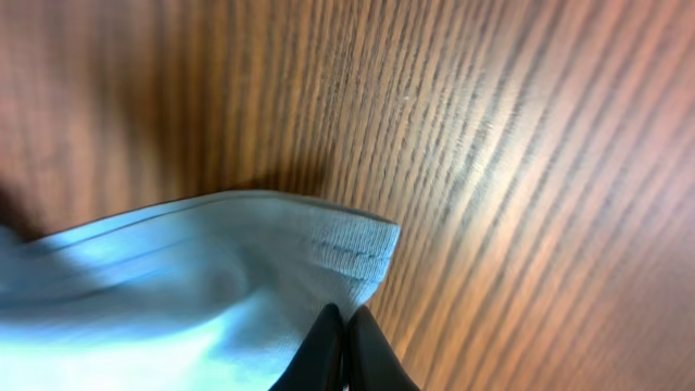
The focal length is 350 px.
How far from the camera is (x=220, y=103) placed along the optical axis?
0.286 ft

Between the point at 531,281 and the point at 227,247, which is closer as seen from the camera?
the point at 227,247

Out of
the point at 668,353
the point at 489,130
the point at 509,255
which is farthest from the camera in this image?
the point at 668,353

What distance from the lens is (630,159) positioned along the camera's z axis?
0.372 ft

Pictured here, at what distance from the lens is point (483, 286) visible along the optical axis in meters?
0.128

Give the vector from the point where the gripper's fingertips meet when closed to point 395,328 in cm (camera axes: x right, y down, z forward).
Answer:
(1.9, 1.5, 3.6)

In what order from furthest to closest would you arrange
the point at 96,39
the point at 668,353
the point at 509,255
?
1. the point at 668,353
2. the point at 509,255
3. the point at 96,39

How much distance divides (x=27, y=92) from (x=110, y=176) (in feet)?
0.081

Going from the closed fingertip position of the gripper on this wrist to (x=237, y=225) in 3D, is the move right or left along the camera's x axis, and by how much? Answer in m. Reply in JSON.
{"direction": "left", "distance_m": 0.030}

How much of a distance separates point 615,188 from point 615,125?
0.92 inches

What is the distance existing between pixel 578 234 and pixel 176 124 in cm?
13.4

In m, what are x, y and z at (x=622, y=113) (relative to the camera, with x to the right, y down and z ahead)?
(0.084, -0.024, 0.106)

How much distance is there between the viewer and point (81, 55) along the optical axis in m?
0.078

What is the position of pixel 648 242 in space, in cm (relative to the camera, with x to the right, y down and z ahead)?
(11.5, 1.8, 13.2)

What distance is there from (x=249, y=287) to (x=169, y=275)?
0.023 metres

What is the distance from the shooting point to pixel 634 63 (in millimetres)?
99

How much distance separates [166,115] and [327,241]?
0.054m

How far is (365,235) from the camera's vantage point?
0.348 feet

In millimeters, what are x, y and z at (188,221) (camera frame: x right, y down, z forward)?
(-44, 8, 99)

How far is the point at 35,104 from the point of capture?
81mm

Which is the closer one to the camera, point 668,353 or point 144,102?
point 144,102

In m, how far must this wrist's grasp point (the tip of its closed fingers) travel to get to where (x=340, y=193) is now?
0.036

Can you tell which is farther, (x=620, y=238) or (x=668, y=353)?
(x=668, y=353)

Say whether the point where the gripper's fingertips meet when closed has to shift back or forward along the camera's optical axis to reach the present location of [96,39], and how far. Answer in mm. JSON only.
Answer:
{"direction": "back", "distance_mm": 17}

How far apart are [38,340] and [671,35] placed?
0.205 metres

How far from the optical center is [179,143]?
0.295 ft

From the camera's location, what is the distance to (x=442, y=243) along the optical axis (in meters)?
0.117
